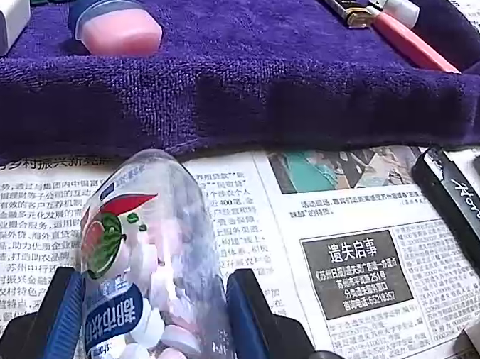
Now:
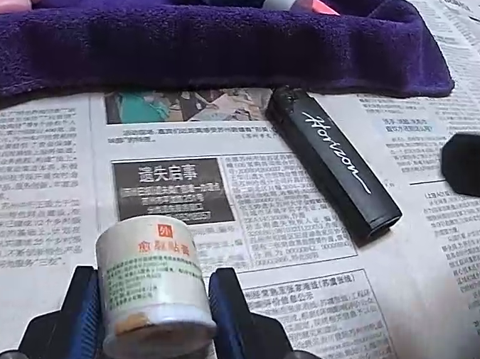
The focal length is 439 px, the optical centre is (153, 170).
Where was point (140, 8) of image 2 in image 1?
[320, 64]
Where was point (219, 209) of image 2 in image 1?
[400, 287]
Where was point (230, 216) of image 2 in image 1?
[409, 294]
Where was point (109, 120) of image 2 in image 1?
[283, 189]
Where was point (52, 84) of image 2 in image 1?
[216, 143]
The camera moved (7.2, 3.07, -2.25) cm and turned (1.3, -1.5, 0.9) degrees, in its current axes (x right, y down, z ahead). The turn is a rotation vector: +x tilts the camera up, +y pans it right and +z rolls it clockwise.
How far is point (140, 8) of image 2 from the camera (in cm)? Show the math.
Same point in image 1: (320, 64)
Lens distortion: too large to triangulate
Estimated depth ≈ 17.5 cm
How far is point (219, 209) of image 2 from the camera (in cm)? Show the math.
Same point in image 1: (400, 287)
Lens distortion: too large to triangulate
Estimated depth ≈ 15.9 cm
